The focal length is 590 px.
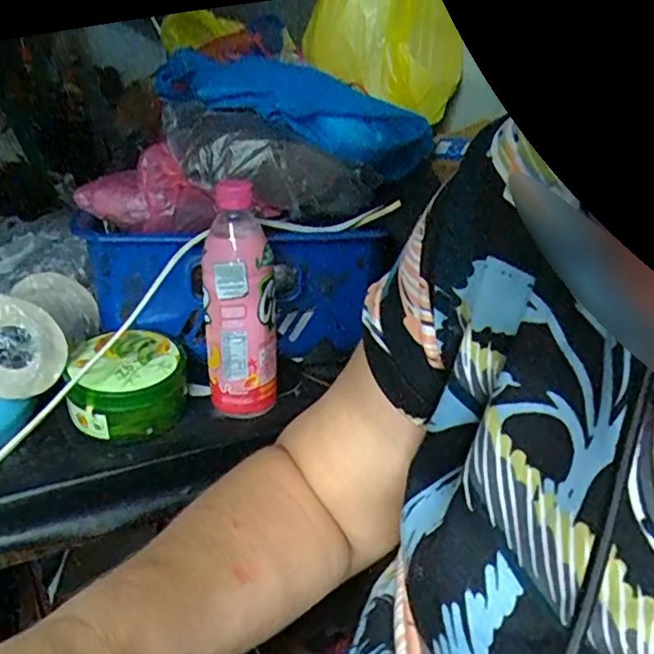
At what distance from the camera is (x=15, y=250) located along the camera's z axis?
0.561m

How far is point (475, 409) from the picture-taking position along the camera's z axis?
239mm

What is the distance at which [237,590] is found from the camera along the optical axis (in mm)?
260

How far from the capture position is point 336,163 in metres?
0.574

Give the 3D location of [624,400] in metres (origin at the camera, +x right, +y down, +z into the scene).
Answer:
(0.097, 0.024, 0.192)

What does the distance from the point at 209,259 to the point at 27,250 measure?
0.213 m

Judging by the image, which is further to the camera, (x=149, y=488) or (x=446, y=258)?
(x=149, y=488)

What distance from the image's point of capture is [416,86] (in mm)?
649

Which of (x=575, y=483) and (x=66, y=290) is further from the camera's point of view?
(x=66, y=290)

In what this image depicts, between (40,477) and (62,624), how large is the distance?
317 mm

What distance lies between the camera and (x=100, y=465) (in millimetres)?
492

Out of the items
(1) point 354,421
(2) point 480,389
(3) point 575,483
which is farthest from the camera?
(1) point 354,421

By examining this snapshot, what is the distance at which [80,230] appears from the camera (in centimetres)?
59.3

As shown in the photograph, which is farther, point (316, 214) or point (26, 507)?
point (316, 214)

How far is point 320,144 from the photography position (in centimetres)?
56.3

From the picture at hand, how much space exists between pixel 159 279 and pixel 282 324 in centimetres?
14.1

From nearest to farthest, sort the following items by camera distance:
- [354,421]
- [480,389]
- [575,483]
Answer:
1. [575,483]
2. [480,389]
3. [354,421]

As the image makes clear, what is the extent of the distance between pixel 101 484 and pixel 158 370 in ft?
0.339

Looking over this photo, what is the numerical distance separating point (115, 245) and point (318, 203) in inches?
7.65

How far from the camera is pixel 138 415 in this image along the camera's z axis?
19.99 inches

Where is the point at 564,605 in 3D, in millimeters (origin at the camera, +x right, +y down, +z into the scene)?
(76, 90, 190)

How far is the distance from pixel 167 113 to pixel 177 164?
69 mm

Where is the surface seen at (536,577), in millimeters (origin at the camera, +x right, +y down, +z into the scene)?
(71, 85, 200)
